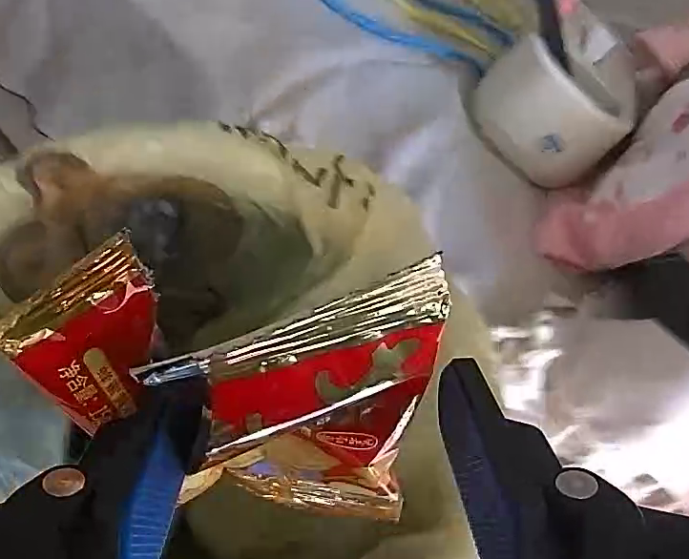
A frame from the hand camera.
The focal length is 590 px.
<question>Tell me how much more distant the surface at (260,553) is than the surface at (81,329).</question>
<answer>about 121 millimeters</answer>
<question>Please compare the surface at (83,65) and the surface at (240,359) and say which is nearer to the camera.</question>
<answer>the surface at (240,359)</answer>
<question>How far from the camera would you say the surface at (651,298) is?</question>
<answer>about 154 millimeters</answer>
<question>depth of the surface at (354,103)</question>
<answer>about 453 millimeters</answer>
